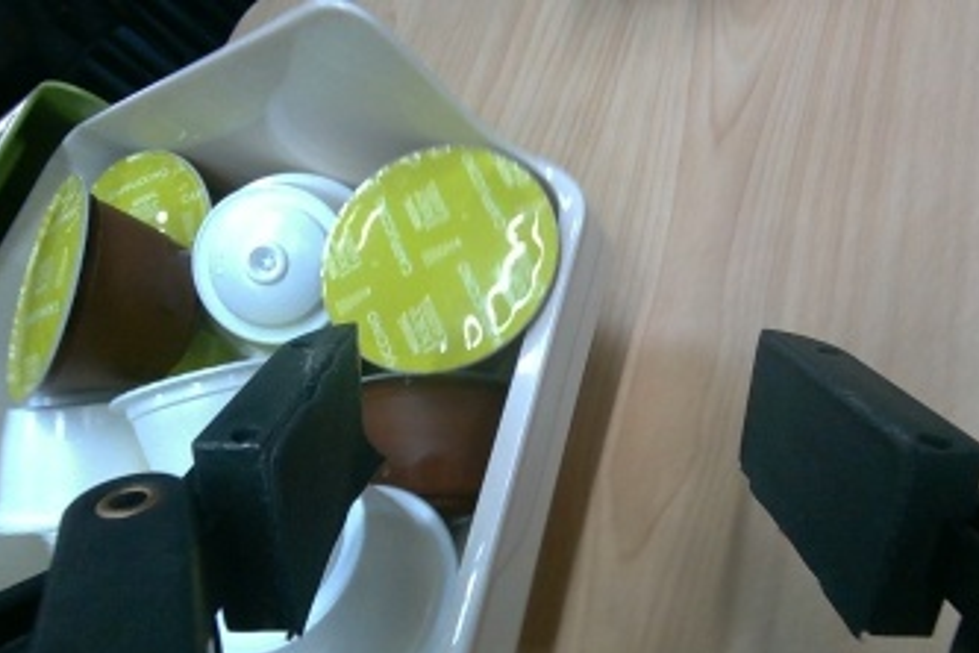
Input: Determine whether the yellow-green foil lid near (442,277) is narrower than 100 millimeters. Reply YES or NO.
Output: YES
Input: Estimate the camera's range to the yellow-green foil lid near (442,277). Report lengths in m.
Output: I'd say 0.135 meters.
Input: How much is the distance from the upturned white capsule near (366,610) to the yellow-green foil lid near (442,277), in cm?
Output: 6.6 centimeters or so.
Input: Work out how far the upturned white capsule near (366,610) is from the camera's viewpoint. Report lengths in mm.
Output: 112 millimeters.
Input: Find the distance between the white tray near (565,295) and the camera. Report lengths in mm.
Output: I'd say 132 millimeters.
